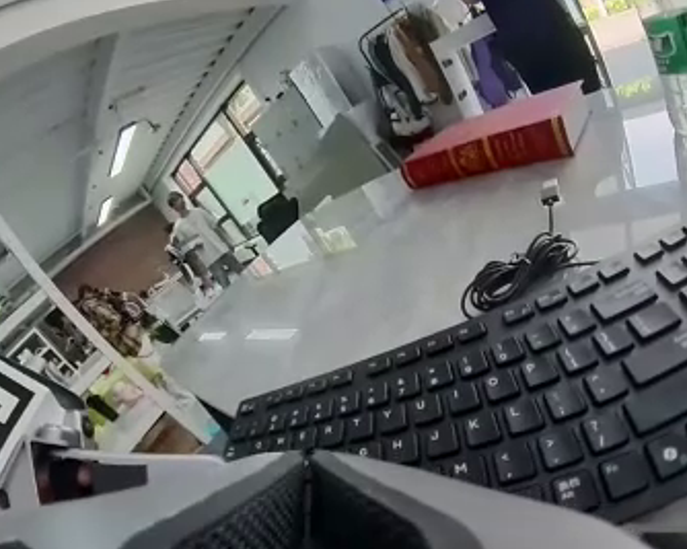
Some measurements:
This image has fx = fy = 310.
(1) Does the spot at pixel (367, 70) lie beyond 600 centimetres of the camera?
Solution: no
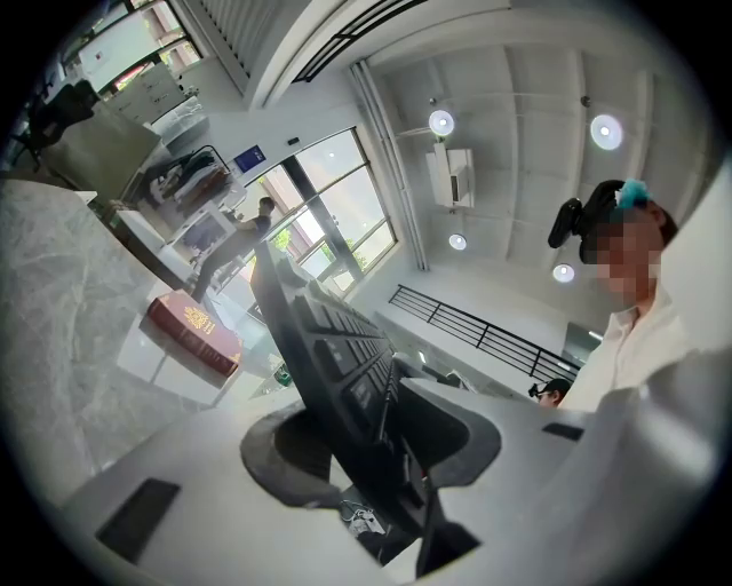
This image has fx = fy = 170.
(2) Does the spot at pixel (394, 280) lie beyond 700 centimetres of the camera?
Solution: no
